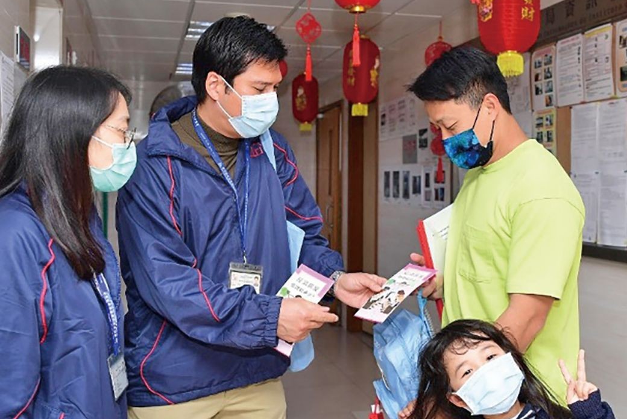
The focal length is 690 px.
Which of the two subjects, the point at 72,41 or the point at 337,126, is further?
the point at 337,126

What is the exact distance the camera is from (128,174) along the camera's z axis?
4.62 feet

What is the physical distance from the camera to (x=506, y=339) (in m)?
1.41

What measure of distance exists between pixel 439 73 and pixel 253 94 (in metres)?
0.47

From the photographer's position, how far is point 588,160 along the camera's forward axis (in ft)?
10.2

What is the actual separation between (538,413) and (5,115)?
177cm

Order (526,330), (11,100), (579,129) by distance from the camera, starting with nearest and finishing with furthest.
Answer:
(526,330) → (11,100) → (579,129)

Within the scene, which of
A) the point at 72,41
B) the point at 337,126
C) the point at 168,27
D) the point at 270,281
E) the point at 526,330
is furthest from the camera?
the point at 337,126

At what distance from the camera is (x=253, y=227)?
175 centimetres

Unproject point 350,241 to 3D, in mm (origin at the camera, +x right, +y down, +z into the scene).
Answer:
(360, 305, 6632)

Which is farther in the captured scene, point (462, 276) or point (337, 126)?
point (337, 126)

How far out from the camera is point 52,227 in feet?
3.92

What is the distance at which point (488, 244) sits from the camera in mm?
1578

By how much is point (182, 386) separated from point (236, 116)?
67 cm

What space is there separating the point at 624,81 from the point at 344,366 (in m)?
3.13

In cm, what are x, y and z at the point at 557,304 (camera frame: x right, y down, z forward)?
(56, 22, 156)

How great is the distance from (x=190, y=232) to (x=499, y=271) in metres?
0.73

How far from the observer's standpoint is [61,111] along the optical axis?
1238 millimetres

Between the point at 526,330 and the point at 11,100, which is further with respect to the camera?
the point at 11,100

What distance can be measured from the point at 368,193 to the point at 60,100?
5.20 m

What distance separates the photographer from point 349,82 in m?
4.61

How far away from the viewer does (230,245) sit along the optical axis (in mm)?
1722

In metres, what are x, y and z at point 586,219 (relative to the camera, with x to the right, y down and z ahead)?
(1.30, 0.05, 3.22)
